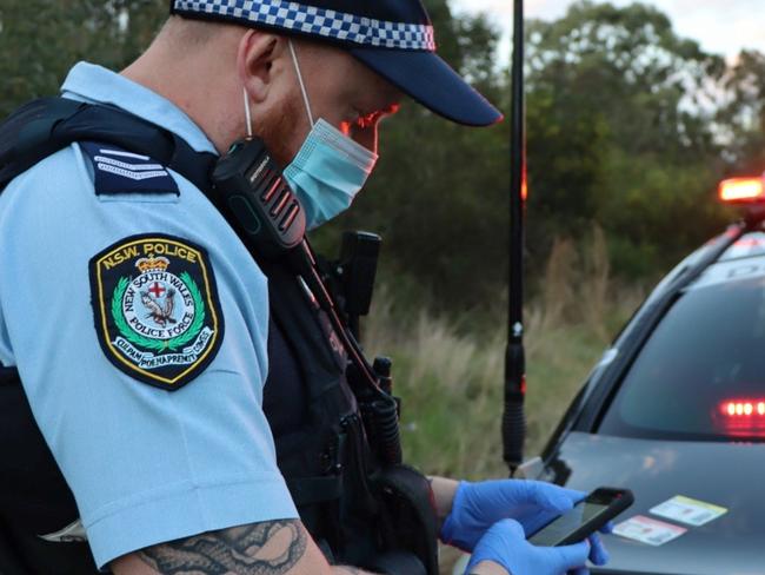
Query: Depth comparison between the mask ear loop located at [301, 84] and the smartphone located at [584, 517]: which is farther?
(A) the mask ear loop (B) the smartphone
Result: B
Query: How far is the mask ear loop located at [301, 84] from the point at [350, 113]?
(A) 0.10 m (B) 0.07 m (C) 0.14 m
Result: B
Query: The teal surgical face mask located at [325, 165] from the smartphone located at [584, 517], distance?
(A) 1.88 m (B) 0.42 m (C) 0.69 m (D) 1.14 m
Result: B
Query: What is the depth value of the teal surgical face mask located at [325, 165]?
(A) 3.09 m (B) 1.48 m
Result: B
